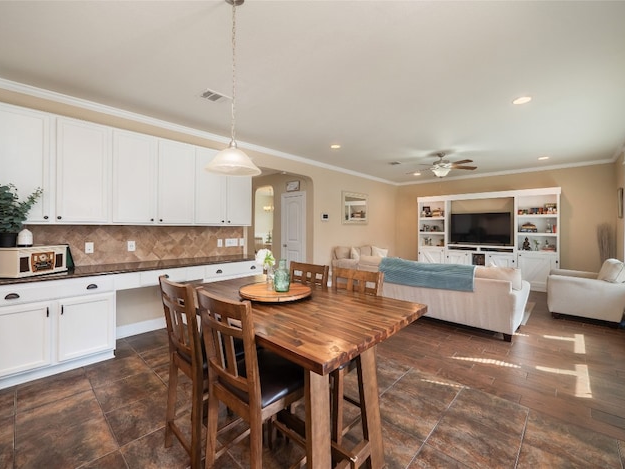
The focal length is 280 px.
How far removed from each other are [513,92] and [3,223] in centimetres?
477

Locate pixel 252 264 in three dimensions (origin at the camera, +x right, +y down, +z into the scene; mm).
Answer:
(-869, 434, 4107)

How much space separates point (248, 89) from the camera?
2.78 m

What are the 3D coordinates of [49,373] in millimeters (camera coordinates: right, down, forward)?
(-2343, 1238, 2531)

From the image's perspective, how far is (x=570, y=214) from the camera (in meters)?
5.87

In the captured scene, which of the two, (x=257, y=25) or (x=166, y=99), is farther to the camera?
(x=166, y=99)

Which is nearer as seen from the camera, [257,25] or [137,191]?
[257,25]

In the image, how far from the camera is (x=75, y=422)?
6.40ft

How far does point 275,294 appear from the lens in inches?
73.4

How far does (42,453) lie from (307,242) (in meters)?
4.52

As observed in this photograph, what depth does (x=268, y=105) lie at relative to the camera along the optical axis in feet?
10.3

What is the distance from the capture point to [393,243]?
830cm

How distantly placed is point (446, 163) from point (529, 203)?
2.89m

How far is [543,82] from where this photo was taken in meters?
2.63

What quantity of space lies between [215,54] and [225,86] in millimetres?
483

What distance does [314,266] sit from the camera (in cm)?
242

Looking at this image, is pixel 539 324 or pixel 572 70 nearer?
pixel 572 70

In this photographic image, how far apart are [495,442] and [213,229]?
3.87 metres

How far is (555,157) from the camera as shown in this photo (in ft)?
17.5

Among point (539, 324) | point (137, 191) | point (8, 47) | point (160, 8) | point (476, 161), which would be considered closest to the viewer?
point (160, 8)

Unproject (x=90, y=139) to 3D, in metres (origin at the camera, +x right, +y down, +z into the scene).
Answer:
(-2.25, -0.96, 2.87)

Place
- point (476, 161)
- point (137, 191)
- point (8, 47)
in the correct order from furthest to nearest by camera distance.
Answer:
point (476, 161) → point (137, 191) → point (8, 47)

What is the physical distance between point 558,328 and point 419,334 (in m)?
1.92
